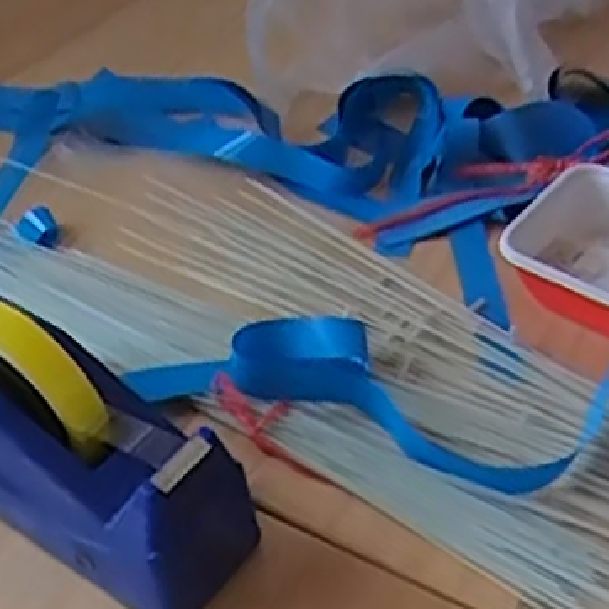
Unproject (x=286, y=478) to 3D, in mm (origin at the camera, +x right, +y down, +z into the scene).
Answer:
(-9, 96, 614)

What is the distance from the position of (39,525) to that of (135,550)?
0.261 feet

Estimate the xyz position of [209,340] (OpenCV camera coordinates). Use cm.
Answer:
(-5.9, 2.2, 69.3)

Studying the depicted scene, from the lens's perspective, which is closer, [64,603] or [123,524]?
[123,524]

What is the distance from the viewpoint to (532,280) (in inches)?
26.61

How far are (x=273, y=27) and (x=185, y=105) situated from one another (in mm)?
93

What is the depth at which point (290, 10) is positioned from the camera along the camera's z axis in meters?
0.85

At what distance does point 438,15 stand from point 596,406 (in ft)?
1.41

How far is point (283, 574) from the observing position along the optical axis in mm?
579

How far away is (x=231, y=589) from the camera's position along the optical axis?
0.57 metres

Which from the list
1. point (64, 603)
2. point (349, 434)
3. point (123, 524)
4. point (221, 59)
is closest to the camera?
point (123, 524)

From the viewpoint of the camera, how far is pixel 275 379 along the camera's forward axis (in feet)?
2.11

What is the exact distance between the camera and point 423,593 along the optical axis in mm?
564

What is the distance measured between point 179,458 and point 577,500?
222 mm

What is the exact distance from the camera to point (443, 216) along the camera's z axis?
30.14 inches

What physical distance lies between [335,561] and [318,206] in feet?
0.97

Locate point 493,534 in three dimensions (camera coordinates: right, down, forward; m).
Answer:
(0.099, 0.119, 0.572)

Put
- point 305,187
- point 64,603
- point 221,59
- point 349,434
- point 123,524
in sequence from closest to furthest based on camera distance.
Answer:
point 123,524
point 64,603
point 349,434
point 305,187
point 221,59

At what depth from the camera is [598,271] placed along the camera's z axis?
709mm

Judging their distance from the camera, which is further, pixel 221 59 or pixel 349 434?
pixel 221 59

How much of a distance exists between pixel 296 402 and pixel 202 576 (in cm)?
14.0

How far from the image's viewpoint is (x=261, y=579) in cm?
57.7

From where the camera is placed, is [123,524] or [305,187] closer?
[123,524]
